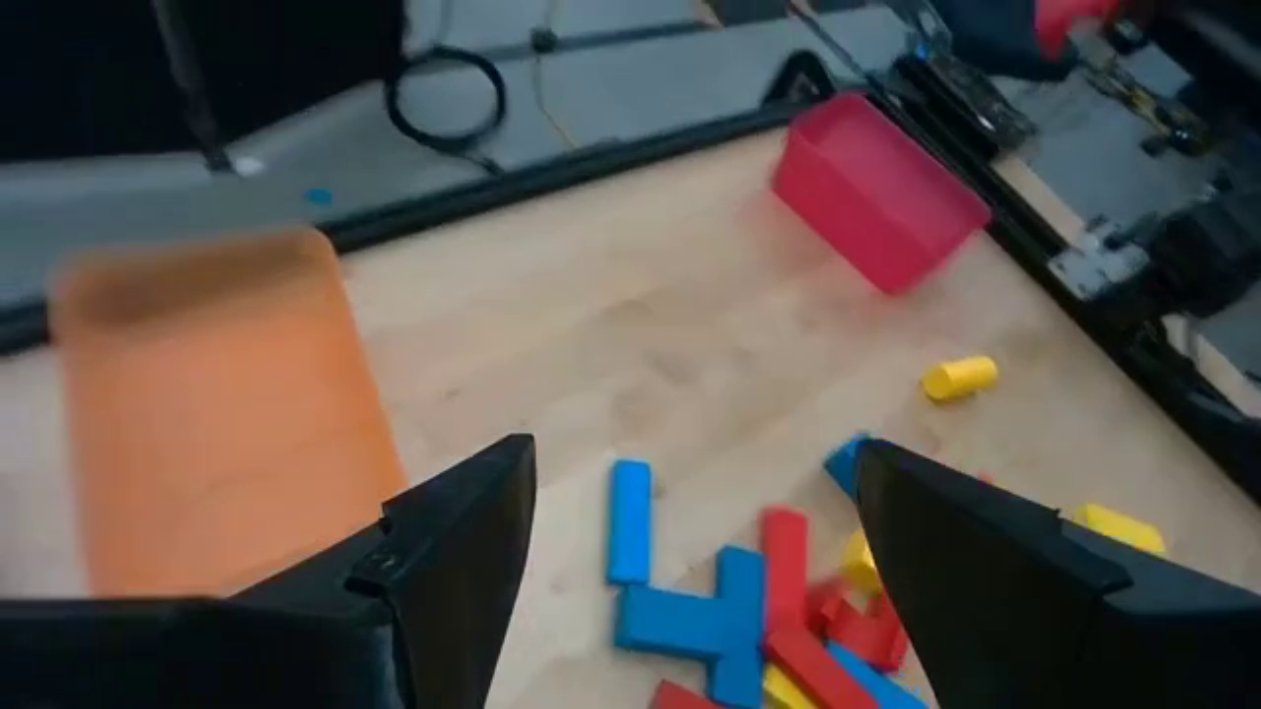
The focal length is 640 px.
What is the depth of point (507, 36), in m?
1.964
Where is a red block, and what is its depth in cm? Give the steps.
Pixel: (785, 528)
Edge pixels: (784, 509), (784, 625)
Span in pixels = 625 − 509 = 116 px
Real span ≈ 7.4 cm
Depth = focal length × real span / span in pixels = 640 × 7.4 / 116 = 40.8 cm
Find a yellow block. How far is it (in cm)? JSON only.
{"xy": [777, 680], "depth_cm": 37.0}
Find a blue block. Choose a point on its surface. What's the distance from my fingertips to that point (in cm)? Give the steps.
Where the fingertips would meet: pixel (694, 472), depth ≈ 11.0 cm
Blue block: pixel (633, 473), depth ≈ 40.9 cm
Ahead = object depth − fingertip depth = 40.9 − 11.0 = 29.9 cm
Right of the fingertips ≈ -1.1 cm
Down from the fingertips ≈ 5.3 cm
Total distance = √(ahead² + right² + down²) = √(29.9² + (-1.1)² + 5.3²) = 30.4 cm
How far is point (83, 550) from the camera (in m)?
0.259
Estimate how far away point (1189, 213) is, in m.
0.581
